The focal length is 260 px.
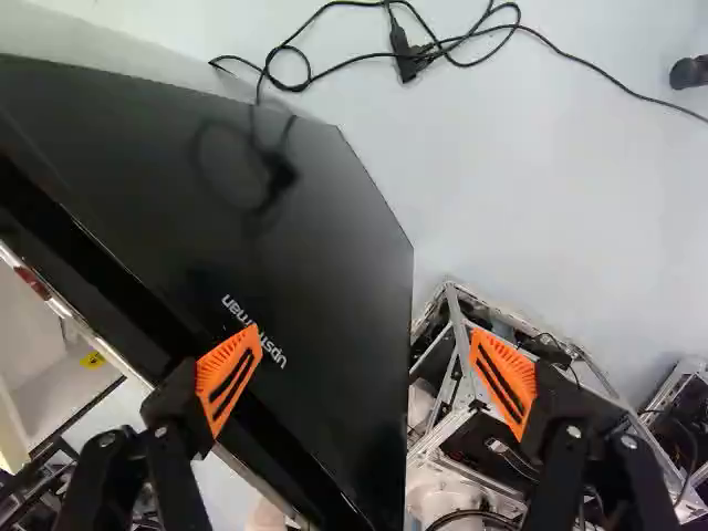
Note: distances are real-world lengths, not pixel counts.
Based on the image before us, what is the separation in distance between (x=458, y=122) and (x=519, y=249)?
44.1cm

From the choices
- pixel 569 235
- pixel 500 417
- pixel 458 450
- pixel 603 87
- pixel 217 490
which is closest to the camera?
pixel 500 417

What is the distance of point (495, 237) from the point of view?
860 mm

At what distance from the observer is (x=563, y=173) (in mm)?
756

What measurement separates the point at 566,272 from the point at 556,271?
1.24 inches

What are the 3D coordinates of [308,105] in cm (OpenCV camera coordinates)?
(-16.9, -52.1, 79.6)

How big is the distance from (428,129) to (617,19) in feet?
1.649

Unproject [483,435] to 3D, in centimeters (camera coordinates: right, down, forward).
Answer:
(23.3, 30.6, 50.8)

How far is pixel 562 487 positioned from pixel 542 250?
93.7 cm

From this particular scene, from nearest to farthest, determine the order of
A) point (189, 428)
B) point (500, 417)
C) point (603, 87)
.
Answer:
point (189, 428)
point (500, 417)
point (603, 87)

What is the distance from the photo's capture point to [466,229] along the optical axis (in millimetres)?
864

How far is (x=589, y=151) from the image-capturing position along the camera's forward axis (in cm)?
72.3

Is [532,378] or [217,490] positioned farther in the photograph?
[217,490]

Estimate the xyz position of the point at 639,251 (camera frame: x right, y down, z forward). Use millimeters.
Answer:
(863, -81, 804)

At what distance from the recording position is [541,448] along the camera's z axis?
0.110 metres

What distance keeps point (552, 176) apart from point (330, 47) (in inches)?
28.90

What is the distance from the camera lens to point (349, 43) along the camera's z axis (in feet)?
2.336

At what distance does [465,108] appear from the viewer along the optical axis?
733 millimetres

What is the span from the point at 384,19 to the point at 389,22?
1.7cm

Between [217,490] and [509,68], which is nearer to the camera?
[509,68]

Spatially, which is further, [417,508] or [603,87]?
[603,87]

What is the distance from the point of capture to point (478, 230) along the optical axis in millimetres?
860

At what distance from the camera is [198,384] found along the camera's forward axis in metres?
0.121
